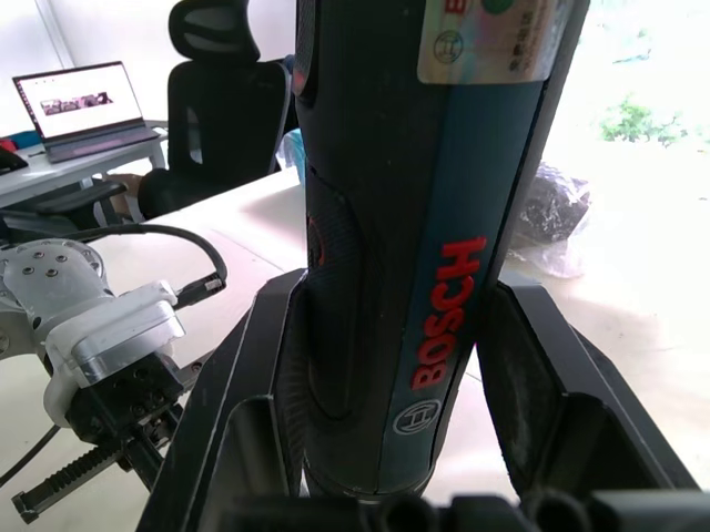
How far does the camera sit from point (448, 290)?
7.0 centimetres
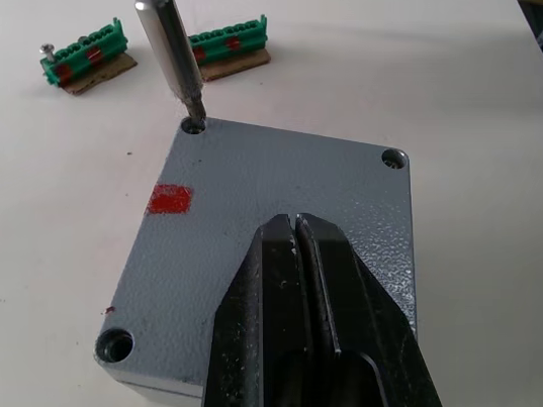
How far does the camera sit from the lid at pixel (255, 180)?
11.1 centimetres
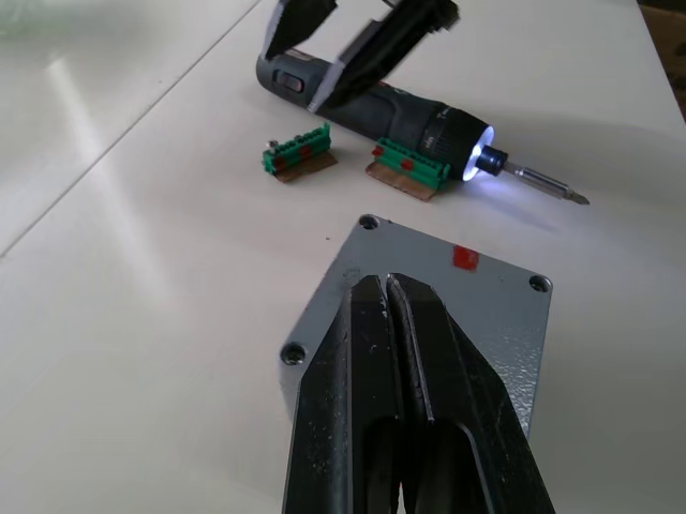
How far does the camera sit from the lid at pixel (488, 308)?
14.5 centimetres
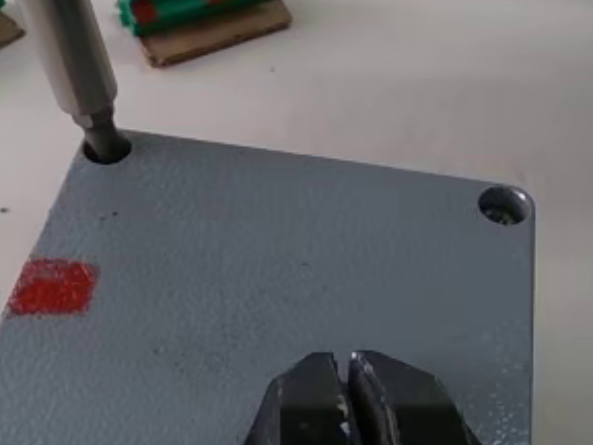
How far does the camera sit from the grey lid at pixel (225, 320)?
10.7 centimetres
